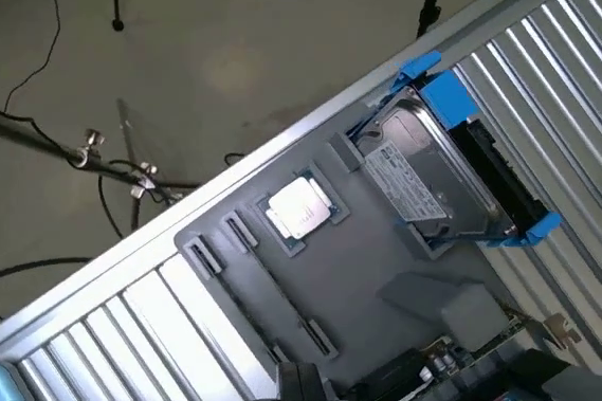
Prompt: Does the square silver processor need to move down or up in the image so that it reaches the grey moulded plastic tray seen at (379, 276)?
(A) down
(B) up
Response: (A)

Prompt: Is the square silver processor small enough across to fit between gripper fingers set to 8 centimeters?
(A) Yes
(B) No
Response: (A)

